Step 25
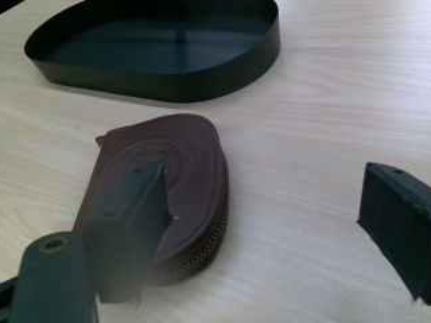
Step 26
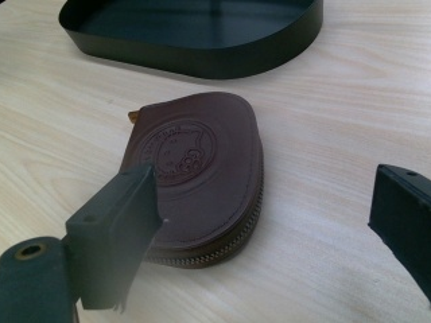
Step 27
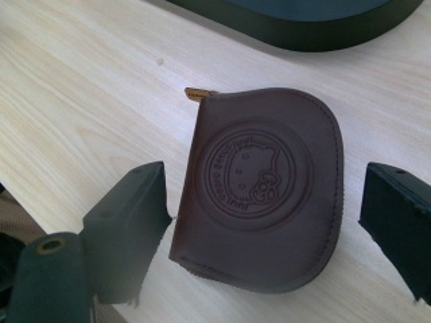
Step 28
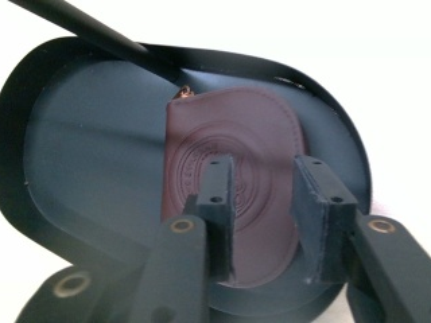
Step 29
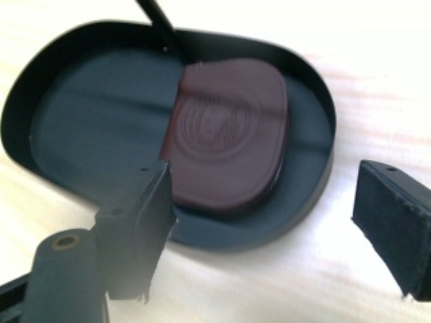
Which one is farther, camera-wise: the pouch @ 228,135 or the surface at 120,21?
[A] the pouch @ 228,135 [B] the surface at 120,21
B

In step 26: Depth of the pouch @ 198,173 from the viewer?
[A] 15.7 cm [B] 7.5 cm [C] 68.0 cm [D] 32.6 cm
A

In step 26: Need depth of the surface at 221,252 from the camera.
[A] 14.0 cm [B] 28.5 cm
A

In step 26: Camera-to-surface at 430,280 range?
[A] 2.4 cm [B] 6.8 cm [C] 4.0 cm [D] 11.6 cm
B

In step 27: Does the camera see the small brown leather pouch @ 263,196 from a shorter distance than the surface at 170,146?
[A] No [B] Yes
B

